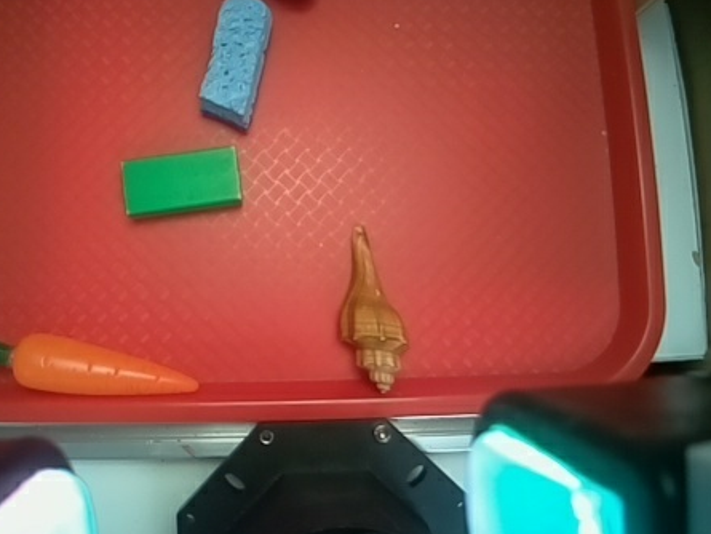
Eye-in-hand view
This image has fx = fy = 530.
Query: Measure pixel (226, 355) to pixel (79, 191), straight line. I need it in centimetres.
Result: 12.1 cm.
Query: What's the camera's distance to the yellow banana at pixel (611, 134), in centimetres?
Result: Not in this picture.
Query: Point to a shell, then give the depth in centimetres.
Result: (369, 317), 26.5 cm
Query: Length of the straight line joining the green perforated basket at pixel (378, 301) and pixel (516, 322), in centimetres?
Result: No green perforated basket in this image.
